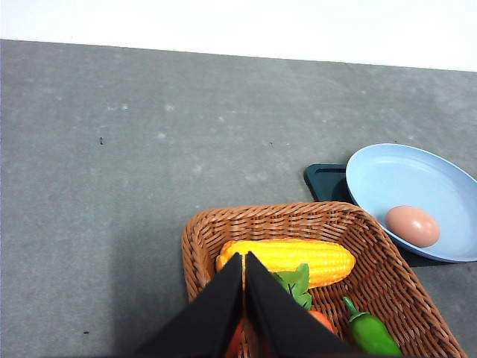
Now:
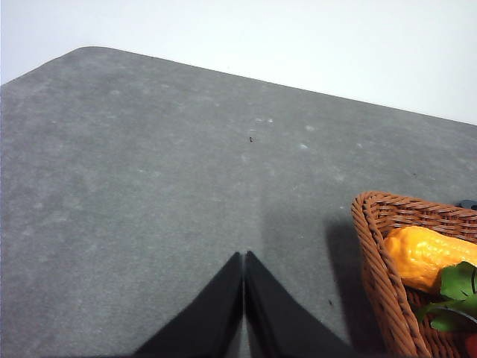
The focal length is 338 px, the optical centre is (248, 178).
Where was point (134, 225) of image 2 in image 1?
out of view
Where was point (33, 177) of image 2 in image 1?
out of view
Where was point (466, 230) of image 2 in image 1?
[293, 223]
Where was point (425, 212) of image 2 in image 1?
[255, 218]
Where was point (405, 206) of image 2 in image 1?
[237, 218]
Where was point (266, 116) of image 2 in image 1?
[120, 102]
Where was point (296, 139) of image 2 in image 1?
[153, 128]
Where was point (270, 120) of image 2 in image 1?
[125, 106]
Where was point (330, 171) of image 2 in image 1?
[188, 163]
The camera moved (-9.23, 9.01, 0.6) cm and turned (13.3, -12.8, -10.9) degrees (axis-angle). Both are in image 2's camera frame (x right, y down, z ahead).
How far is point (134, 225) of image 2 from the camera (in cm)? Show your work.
Same point in image 1: out of view, so can't triangulate
Depth by eye: about 29.7 cm
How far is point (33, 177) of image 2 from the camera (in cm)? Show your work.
Same point in image 1: out of view, so can't triangulate
Depth by eye: about 32.3 cm
